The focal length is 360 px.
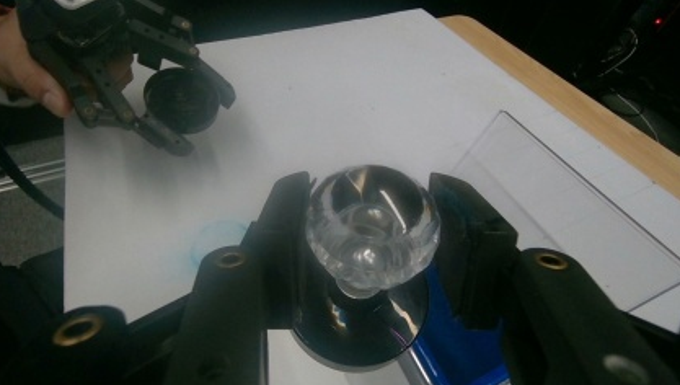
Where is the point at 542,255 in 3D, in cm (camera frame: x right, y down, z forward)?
(4.2, 1.3, 7.3)

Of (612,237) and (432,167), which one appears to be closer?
(612,237)

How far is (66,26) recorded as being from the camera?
22.7 cm

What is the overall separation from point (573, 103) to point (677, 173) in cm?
13.2

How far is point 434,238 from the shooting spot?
88 mm

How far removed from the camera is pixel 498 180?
0.249 metres

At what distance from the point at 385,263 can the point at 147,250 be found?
231 millimetres

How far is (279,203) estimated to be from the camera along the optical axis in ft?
0.297

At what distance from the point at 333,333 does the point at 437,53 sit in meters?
0.444

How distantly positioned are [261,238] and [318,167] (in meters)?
0.245

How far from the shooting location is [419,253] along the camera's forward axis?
8.6 centimetres

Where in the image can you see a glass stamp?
(370, 224)

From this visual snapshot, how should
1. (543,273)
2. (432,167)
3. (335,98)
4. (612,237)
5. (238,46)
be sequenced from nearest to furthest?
(543,273)
(612,237)
(432,167)
(335,98)
(238,46)

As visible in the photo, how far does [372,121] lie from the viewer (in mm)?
367

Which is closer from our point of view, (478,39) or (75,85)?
(75,85)

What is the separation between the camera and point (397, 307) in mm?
114

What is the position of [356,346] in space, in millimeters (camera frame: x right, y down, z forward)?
(5, 47, 108)

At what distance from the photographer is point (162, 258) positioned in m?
0.253
